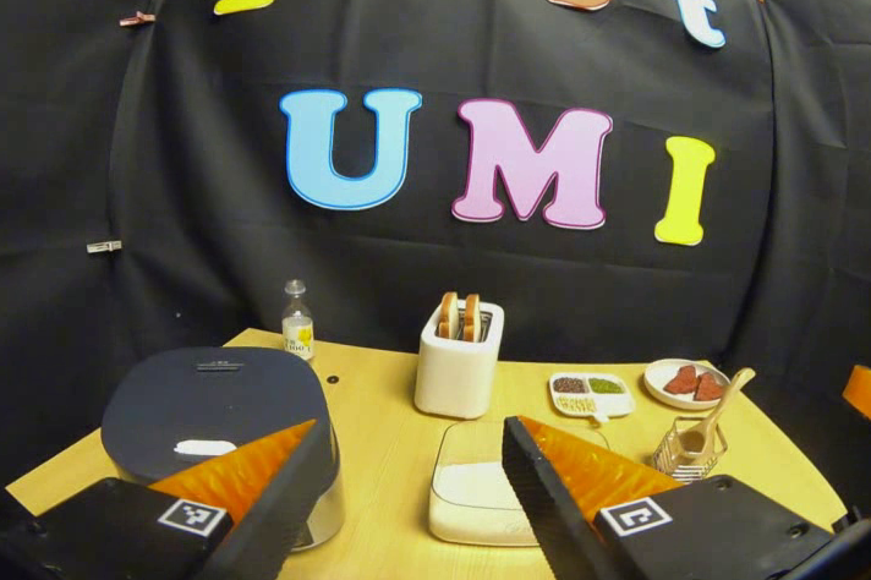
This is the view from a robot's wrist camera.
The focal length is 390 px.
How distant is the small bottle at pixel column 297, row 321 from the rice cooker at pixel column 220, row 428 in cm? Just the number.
45.4

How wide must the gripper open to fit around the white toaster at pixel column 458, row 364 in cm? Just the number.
12.1

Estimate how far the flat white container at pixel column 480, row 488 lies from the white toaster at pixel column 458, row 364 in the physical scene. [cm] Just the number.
22.3

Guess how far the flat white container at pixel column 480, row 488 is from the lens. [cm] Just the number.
38.6

